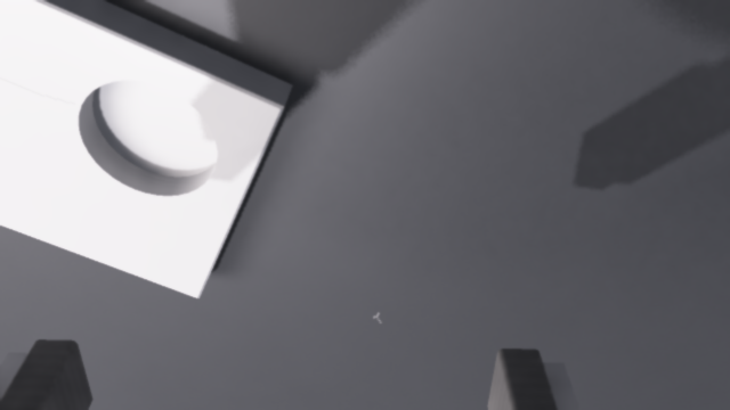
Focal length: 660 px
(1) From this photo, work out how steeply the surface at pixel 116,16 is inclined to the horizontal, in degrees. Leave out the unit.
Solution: 90
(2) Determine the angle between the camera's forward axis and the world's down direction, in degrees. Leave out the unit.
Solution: 41
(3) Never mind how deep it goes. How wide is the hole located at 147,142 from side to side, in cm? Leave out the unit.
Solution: 3
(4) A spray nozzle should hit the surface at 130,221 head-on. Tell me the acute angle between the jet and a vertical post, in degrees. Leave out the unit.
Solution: 0
